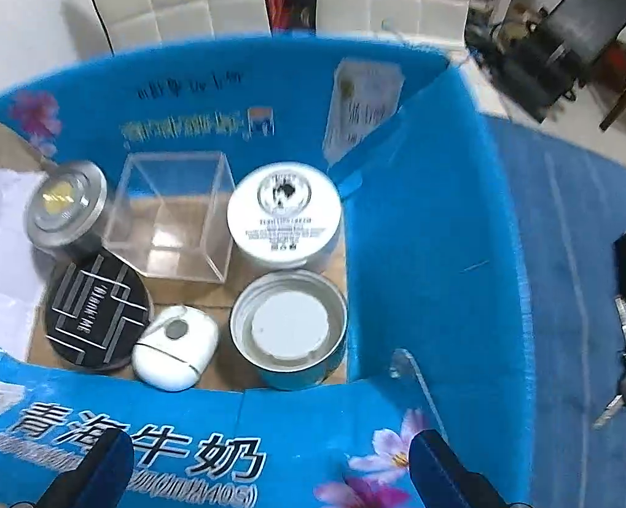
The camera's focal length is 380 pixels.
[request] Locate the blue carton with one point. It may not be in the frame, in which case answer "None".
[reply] x=427, y=232
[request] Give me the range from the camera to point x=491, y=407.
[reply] Point x=491, y=407 appears at a camera distance of 128 millimeters.
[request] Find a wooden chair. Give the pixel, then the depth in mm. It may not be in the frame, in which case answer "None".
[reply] None
